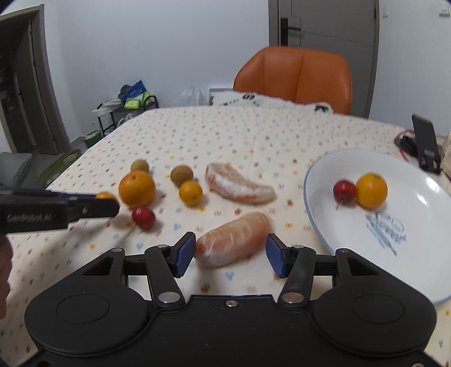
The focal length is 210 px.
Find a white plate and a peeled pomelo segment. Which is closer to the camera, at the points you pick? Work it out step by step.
White plate: pixel (404, 237), depth ≈ 16.0 cm
Peeled pomelo segment: pixel (223, 179), depth ≈ 22.2 cm
Depths: 16.0 < 22.2
Closer to the camera: white plate
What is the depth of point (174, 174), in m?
0.242
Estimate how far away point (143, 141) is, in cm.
36.5
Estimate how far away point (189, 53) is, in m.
1.480
